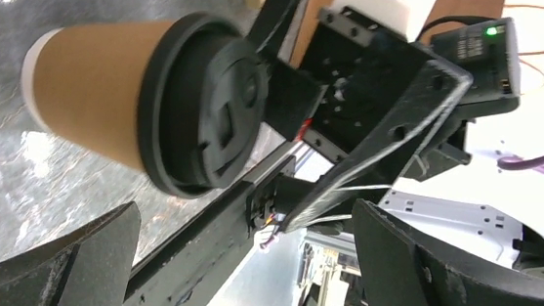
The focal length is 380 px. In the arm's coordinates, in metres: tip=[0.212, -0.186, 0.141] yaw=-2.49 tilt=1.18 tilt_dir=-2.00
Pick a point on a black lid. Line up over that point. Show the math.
Black lid: at (202, 96)
Spot straight below the gripper: (161, 188)
Error right in the picture ≈ 0.008 m
Error up in the picture ≈ 0.040 m
Picture right, in the arm's axes = (cos(yaw), sin(yaw)) = (cos(-2.49), sin(-2.49)) = (-0.795, -0.606)
Picture up, in the arm's axes = (-sin(yaw), cos(yaw)) = (0.606, -0.795)
Move = error right × picture right + error up × picture up = 0.008 × (-0.795, -0.606) + 0.040 × (0.606, -0.795) = (0.018, -0.037) m
New position = tip + move = (0.212, -0.186) + (0.018, -0.037) = (0.230, -0.223) m
Length of the move = √(0.018² + (-0.037)²) = 0.041 m
Lined up already (within 0.02 m)? 0.041 ≥ 0.02, so no
